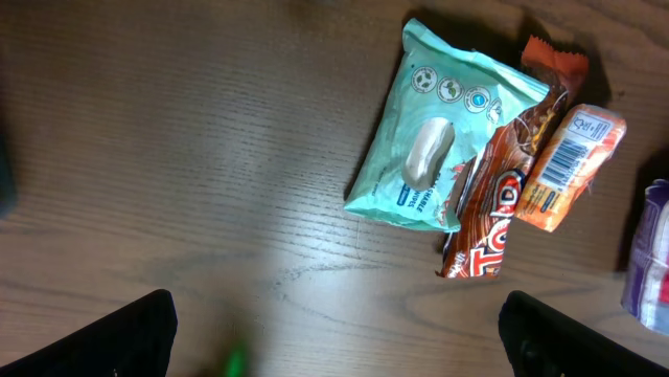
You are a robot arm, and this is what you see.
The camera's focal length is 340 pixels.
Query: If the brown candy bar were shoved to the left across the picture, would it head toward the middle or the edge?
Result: The middle.
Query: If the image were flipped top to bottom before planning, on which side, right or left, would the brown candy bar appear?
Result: Right.
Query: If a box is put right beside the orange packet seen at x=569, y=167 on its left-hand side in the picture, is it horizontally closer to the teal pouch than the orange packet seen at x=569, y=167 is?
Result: Yes.
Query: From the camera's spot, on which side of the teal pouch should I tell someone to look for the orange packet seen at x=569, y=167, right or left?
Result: Right.
